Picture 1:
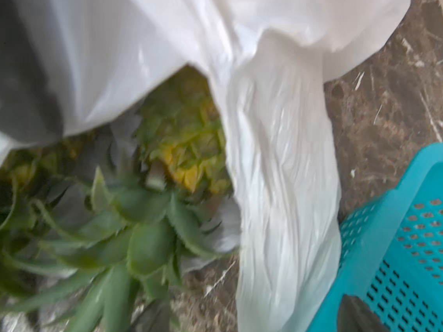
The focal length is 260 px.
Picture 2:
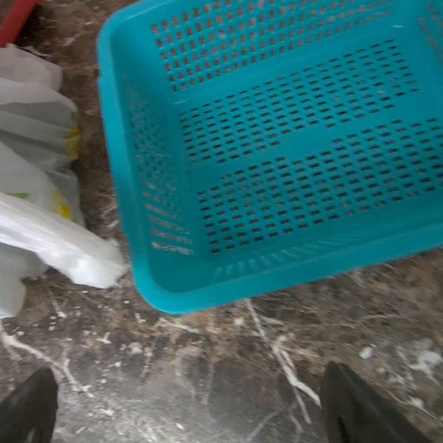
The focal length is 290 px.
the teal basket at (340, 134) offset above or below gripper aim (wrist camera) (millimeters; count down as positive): -18
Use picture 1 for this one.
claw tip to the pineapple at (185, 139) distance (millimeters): 89
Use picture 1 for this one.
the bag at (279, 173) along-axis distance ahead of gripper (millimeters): 52
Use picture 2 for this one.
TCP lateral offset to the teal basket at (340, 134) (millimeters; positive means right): 156
